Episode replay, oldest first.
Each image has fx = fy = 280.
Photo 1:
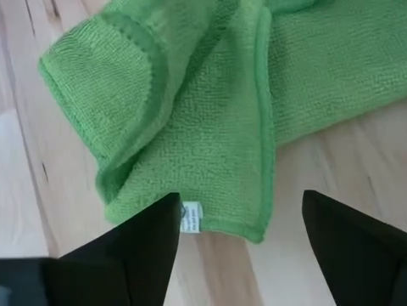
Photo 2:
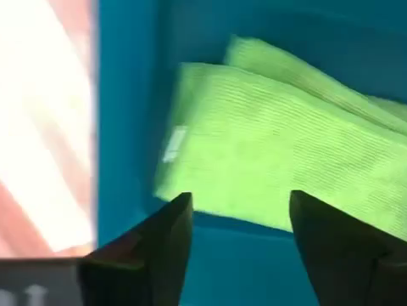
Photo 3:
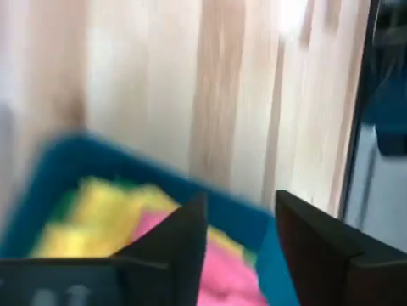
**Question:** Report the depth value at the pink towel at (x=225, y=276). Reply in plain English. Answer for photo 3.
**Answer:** 19.8 cm or so.

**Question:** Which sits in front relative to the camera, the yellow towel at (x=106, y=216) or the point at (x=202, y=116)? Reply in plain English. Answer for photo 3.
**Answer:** The closer one is the yellow towel at (x=106, y=216).

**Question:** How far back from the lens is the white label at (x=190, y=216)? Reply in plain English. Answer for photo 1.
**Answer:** Looks like 12.7 cm.

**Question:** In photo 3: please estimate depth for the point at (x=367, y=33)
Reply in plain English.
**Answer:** About 33.6 cm from the camera.

